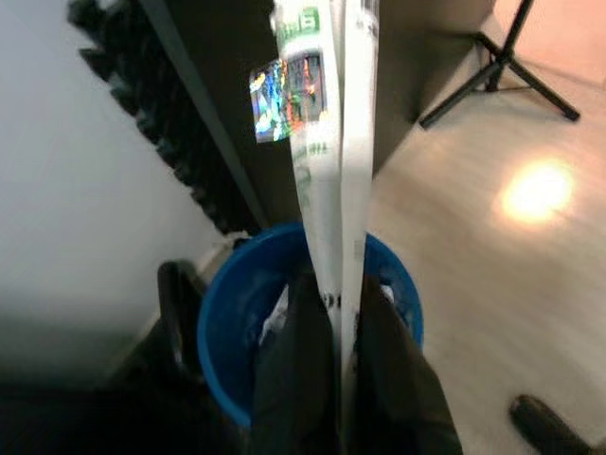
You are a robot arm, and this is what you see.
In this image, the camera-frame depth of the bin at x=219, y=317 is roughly 0.556 m.
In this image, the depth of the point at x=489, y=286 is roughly 0.821 m.
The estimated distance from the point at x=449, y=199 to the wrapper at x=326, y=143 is 0.869 m.
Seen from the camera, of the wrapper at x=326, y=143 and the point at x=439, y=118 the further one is the point at x=439, y=118.
